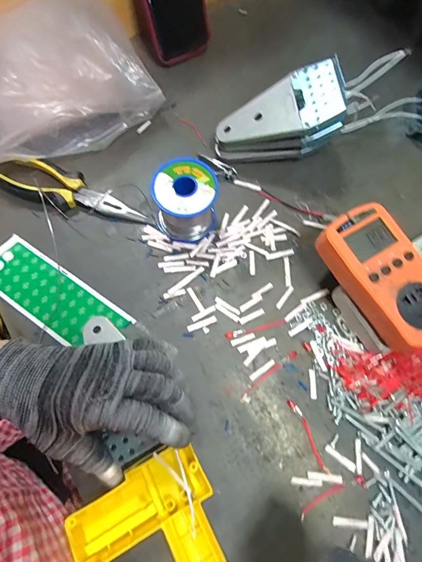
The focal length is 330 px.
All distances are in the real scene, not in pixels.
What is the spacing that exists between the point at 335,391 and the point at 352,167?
273 millimetres

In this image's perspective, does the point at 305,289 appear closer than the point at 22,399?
No

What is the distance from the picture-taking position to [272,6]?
0.51m

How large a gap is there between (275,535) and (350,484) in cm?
8.1

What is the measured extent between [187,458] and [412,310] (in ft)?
0.75

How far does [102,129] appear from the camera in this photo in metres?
0.40

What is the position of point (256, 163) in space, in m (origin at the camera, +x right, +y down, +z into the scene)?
(0.056, -0.145, 0.407)

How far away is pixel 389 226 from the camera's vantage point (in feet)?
1.00

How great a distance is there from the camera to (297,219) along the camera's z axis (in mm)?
384

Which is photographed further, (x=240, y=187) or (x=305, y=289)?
(x=240, y=187)

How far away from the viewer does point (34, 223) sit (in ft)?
1.21

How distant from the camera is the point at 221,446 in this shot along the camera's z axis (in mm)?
309

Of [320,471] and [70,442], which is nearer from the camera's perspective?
[70,442]

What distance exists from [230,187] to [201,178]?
75 millimetres

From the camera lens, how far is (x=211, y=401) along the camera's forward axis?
0.32m

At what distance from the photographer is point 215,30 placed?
477mm

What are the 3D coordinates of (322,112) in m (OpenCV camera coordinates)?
(0.115, -0.172, 0.338)

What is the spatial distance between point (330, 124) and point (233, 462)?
14.12 inches

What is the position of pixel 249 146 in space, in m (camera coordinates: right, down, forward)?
(0.045, -0.155, 0.381)

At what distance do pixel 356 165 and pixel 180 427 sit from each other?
1.210 ft

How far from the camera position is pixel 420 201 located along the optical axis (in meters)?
0.41

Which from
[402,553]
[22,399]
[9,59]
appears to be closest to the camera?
[22,399]

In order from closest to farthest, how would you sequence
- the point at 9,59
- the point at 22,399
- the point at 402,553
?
1. the point at 22,399
2. the point at 402,553
3. the point at 9,59
